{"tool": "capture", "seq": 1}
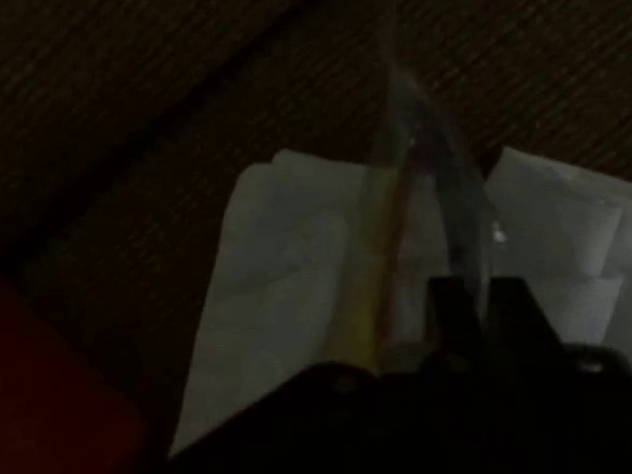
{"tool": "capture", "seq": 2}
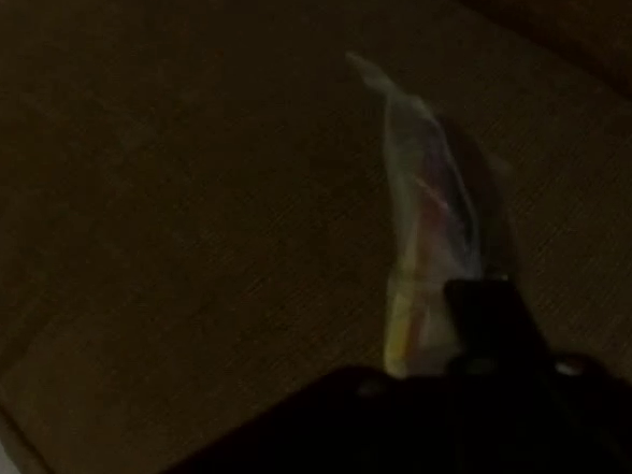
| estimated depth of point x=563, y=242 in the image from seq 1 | 205 mm |
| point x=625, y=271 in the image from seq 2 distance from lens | 462 mm |
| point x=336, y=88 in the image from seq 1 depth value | 239 mm |
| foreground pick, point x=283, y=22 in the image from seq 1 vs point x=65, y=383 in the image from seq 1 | point x=65, y=383 in the image from seq 1 |
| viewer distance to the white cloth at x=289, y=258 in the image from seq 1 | 220 mm |
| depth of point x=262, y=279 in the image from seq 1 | 223 mm |
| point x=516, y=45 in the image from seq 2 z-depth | 582 mm |
